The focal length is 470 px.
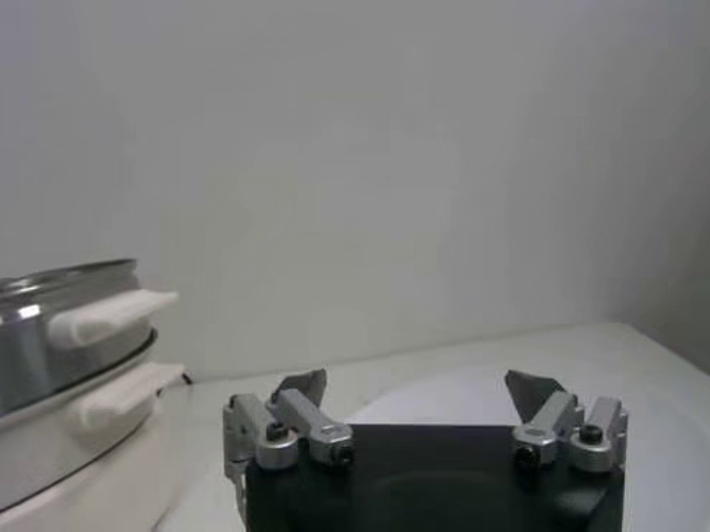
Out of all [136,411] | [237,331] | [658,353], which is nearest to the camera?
[136,411]

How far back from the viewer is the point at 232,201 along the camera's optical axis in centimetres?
71.4

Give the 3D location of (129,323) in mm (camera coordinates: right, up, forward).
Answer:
(-158, -40, 347)

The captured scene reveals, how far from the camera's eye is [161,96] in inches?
27.52

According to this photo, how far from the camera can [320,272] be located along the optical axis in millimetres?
716

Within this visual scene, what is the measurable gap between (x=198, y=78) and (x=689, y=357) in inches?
33.67

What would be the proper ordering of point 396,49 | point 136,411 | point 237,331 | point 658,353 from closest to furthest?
1. point 136,411
2. point 658,353
3. point 396,49
4. point 237,331

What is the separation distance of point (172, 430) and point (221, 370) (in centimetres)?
14.7

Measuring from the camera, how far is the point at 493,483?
130 millimetres

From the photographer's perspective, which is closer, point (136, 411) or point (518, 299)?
point (136, 411)

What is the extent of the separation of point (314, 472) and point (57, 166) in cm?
76.2

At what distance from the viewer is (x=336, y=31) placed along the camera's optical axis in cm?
65.4

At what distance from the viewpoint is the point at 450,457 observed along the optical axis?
0.472 feet

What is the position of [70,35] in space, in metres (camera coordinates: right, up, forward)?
(-0.399, 0.325, 0.701)

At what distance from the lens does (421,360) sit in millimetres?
680

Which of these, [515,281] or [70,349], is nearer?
[70,349]

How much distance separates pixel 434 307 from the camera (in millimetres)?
711

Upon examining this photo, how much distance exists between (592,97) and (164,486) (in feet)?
2.279

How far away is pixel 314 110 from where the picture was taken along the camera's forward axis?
2.223 feet

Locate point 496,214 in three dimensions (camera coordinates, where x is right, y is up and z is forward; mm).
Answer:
(209, 75, 681)

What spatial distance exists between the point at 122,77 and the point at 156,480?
0.560m

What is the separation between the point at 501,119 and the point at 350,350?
0.406 metres

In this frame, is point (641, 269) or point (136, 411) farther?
point (641, 269)
